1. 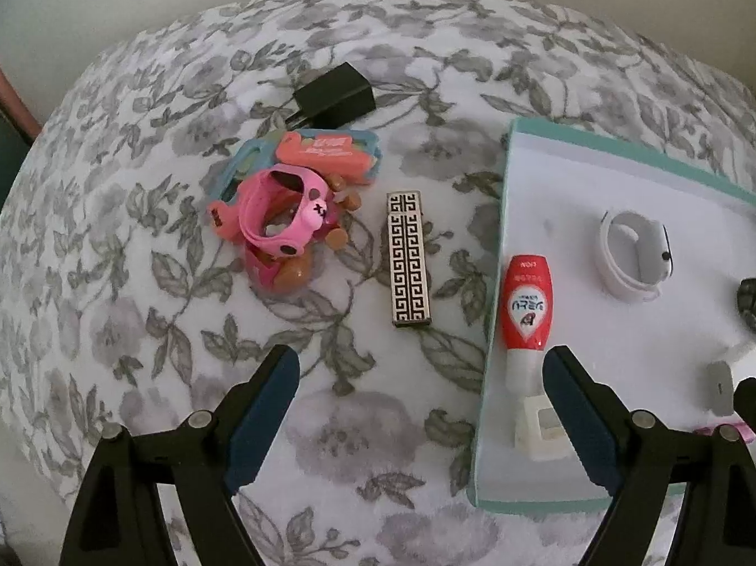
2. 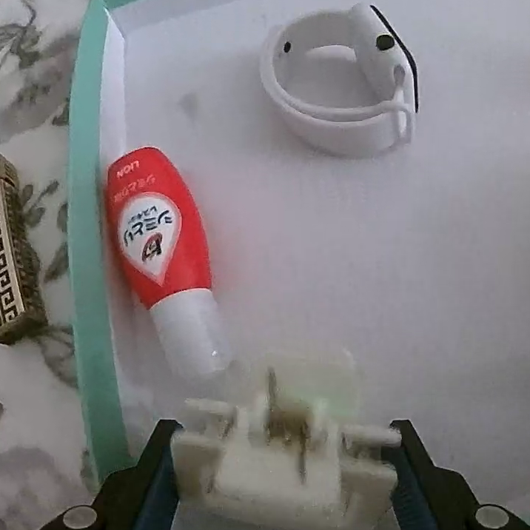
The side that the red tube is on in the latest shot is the left.
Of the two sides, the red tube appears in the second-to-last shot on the right.
